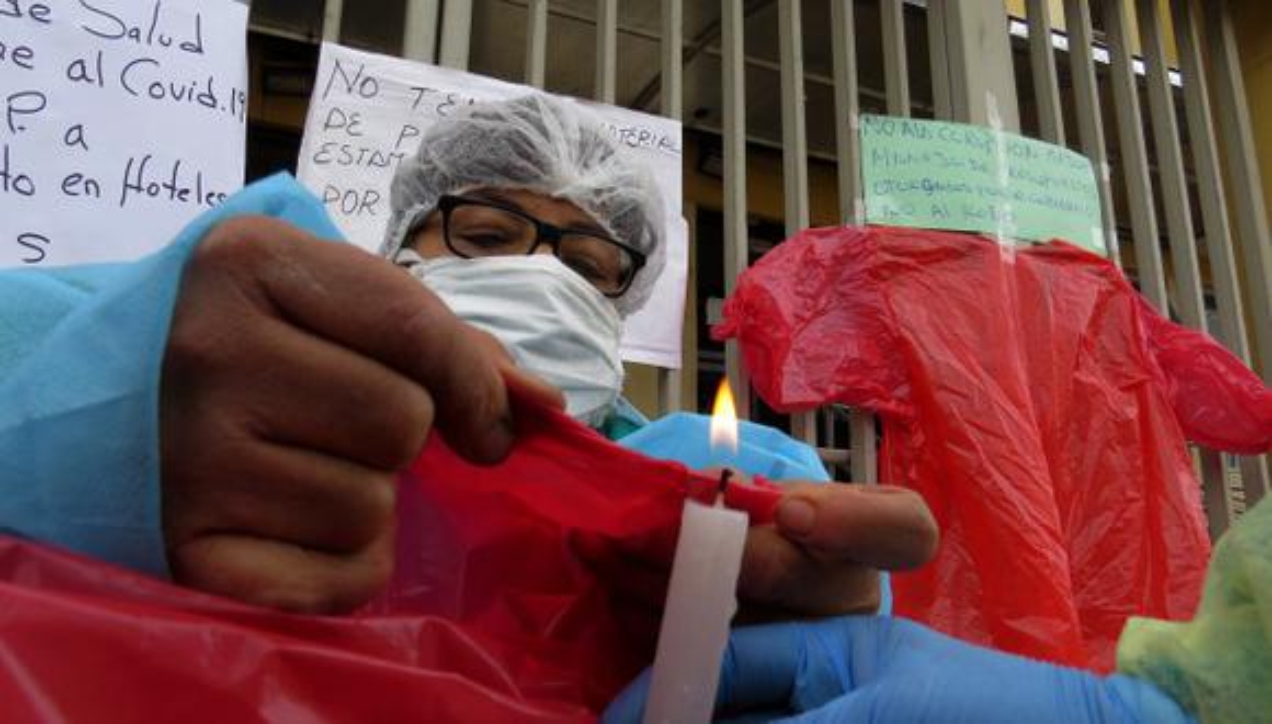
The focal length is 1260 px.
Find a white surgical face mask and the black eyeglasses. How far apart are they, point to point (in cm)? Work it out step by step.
White surgical face mask: pixel (538, 321), depth: about 69.7 cm
Black eyeglasses: pixel (529, 235), depth: about 76.4 cm
Offset in the image plane: about 5.5 cm
Depth offset = 76.4 - 69.7 = 6.7 cm
Straight-line distance = sqrt(offset in the image plane^2 + depth offset^2) = sqrt(5.5^2 + 6.7^2) = 8.7 cm
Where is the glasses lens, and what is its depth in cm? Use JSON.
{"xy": [487, 231], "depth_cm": 76.1}
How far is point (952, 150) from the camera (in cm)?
106.6
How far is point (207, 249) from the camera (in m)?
0.394
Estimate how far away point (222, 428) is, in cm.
39.3
